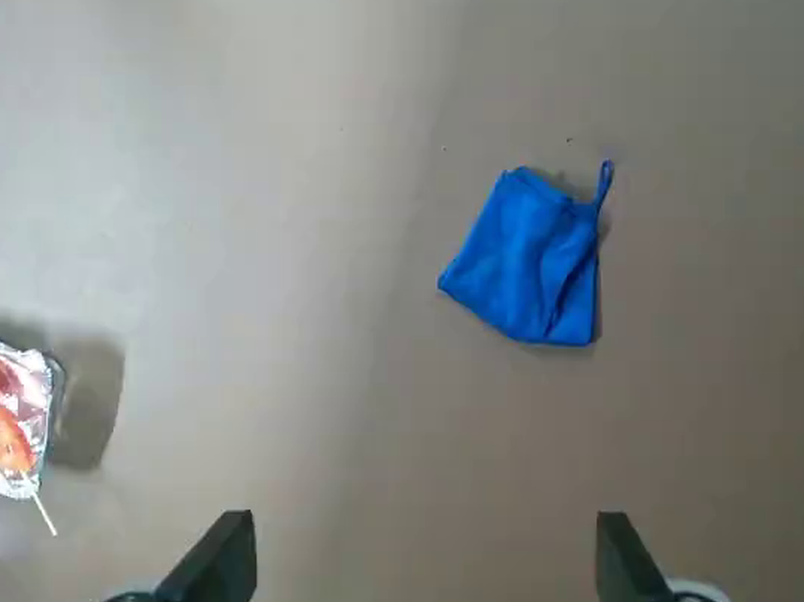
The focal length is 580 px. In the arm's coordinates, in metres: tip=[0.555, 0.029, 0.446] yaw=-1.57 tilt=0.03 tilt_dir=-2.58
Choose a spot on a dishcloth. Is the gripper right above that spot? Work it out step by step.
Dishcloth: at (525, 260)
Where the gripper would land: (446, 307)
Offset right in the picture ≈ 0.078 m
Offset up in the picture ≈ 0.048 m
Picture right, in the arm's axes = (cos(yaw), sin(yaw)) = (cos(-1.57), sin(-1.57)) = (0.001, -1.000)
Picture up, in the arm's axes = (-sin(yaw), cos(yaw)) = (1.000, 0.001)
Move = offset right · picture right + offset up · picture up = 0.078 · (0.001, -1.000) + 0.048 · (1.000, 0.001) = (0.048, -0.078) m
Target = tip + move = (0.555, 0.029) + (0.048, -0.078) = (0.603, -0.049) m
Length of the move = √(0.048² + (-0.078)²) = 0.092 m
Lined up (within 0.02 m)? 0.092 ≥ 0.02, so no
